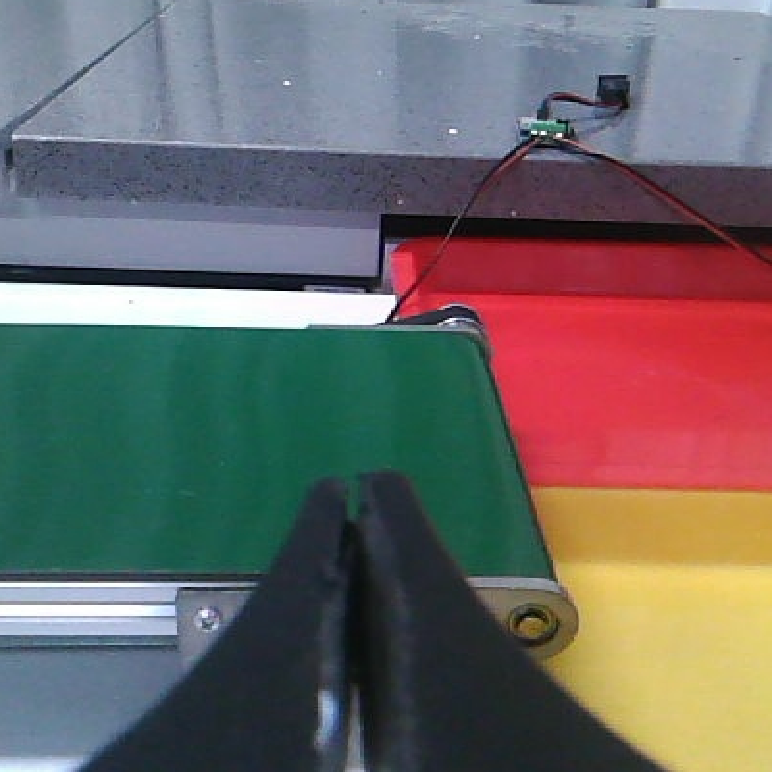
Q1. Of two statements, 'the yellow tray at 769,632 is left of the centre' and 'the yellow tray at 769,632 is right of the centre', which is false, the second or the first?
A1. The first

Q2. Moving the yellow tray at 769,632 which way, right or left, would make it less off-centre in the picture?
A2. Left

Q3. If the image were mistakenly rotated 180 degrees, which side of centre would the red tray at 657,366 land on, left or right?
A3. Left

